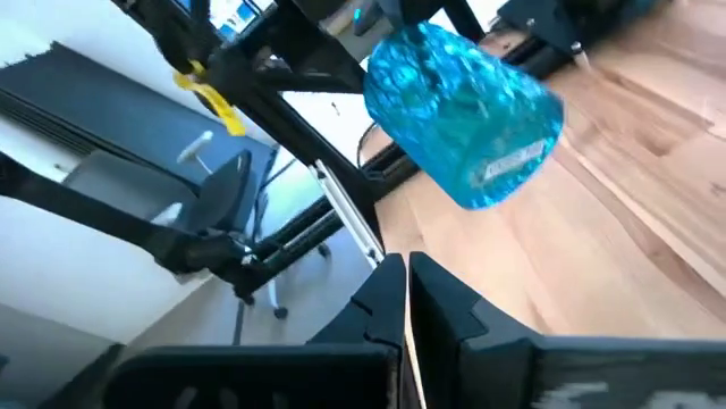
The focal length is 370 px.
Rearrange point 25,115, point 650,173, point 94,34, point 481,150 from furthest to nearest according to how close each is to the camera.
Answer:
point 94,34 → point 25,115 → point 650,173 → point 481,150

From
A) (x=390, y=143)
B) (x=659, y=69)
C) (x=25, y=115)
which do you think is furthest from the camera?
(x=25, y=115)

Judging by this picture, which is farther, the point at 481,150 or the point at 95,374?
the point at 95,374

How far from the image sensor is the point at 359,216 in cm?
47.3

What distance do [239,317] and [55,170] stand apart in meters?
1.46

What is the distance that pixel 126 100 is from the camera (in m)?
2.65

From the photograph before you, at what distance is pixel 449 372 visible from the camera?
0.214 ft

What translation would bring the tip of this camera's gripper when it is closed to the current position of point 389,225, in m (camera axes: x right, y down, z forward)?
(0.015, 0.010, 0.375)

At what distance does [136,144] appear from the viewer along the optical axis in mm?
2449

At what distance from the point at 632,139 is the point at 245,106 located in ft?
1.28

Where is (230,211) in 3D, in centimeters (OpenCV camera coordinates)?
(-61.9, 3.5, 162.9)

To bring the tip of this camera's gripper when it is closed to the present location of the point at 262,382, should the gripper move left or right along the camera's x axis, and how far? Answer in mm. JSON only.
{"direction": "left", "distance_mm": 21}

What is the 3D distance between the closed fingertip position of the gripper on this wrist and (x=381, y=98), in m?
0.11

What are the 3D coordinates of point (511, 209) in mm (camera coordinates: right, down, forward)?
(142, 6, 373)

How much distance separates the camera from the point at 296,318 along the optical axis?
191.0cm

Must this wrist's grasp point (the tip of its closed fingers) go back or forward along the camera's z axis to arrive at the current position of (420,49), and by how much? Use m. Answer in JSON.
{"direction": "forward", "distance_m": 0.076}

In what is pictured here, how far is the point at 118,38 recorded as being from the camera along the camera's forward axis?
261.5cm

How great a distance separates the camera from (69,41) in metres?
2.52

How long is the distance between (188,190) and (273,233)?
5.663 feet

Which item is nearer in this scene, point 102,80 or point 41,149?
point 41,149

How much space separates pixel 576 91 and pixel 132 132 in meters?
2.82

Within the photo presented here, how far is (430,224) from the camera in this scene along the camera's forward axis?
436mm

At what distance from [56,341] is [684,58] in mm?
4089

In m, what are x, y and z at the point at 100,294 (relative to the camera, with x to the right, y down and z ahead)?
(-2.182, 0.733, 2.942)

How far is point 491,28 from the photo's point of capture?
0.59 metres

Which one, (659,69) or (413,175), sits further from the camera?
(413,175)

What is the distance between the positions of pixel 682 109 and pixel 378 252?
1.076ft
